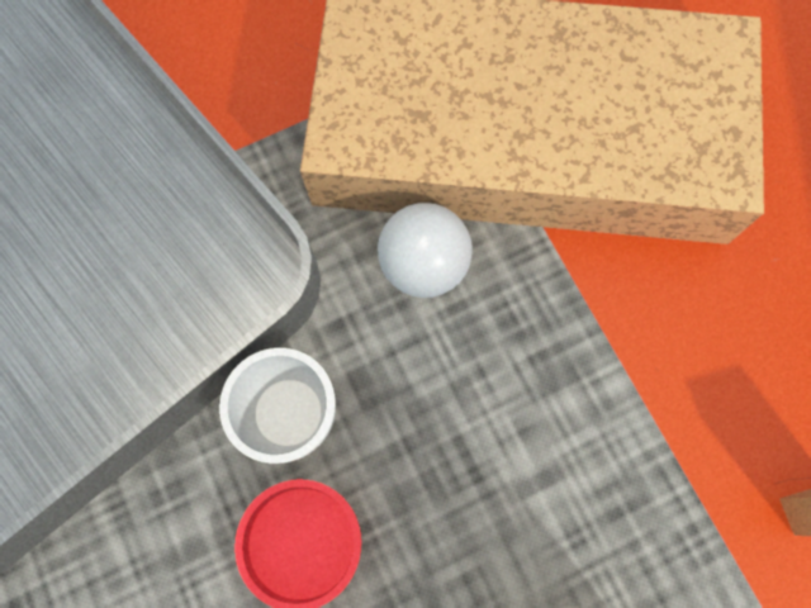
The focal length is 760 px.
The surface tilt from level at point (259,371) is 80 degrees.
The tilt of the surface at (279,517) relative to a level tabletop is 0 degrees.
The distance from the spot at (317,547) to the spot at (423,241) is 14.1 centimetres.
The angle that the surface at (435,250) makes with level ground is 22 degrees.
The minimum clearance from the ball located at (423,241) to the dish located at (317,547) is 9.1 centimetres.
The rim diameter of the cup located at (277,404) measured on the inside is 4.2 centimetres.
